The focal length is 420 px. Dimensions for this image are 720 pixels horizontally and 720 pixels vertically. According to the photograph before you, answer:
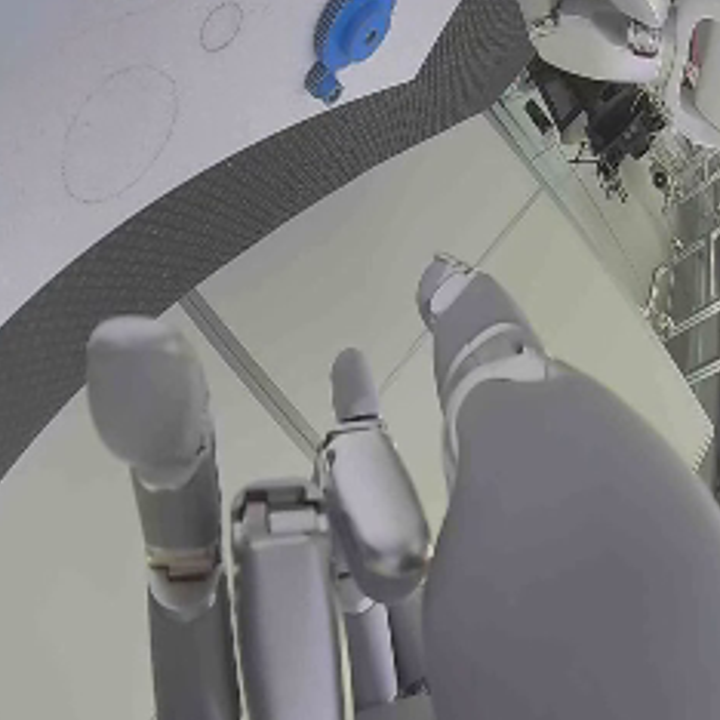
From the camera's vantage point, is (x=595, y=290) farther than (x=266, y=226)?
Yes

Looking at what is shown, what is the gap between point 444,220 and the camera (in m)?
1.066

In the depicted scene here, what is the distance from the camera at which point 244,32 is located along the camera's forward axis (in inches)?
8.06

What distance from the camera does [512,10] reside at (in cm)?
41.5

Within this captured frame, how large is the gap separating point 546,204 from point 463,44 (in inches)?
29.01

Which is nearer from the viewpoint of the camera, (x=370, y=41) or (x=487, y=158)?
(x=370, y=41)

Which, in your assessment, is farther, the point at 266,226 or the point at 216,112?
the point at 266,226

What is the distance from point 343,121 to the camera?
0.380 m

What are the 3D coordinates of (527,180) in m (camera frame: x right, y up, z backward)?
(0.446, 0.419, -1.069)

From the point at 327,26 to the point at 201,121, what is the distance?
87 millimetres

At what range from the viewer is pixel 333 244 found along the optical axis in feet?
3.508

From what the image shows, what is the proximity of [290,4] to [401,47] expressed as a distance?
6.30 inches

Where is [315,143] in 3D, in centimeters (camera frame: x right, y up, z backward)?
(-4.6, 16.0, -37.5)

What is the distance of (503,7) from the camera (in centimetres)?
39.5

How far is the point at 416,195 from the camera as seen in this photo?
105.6cm

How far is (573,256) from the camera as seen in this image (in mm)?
1028

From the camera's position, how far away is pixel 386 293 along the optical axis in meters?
1.077

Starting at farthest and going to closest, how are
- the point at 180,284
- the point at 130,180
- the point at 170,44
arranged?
the point at 180,284 → the point at 130,180 → the point at 170,44

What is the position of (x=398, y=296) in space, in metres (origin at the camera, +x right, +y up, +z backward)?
(0.095, 0.128, -1.060)

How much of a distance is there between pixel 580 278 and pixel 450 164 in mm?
432

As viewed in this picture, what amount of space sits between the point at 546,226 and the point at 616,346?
33.9cm

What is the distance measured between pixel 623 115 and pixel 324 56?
5.934 ft

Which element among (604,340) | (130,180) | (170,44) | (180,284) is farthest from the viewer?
(604,340)
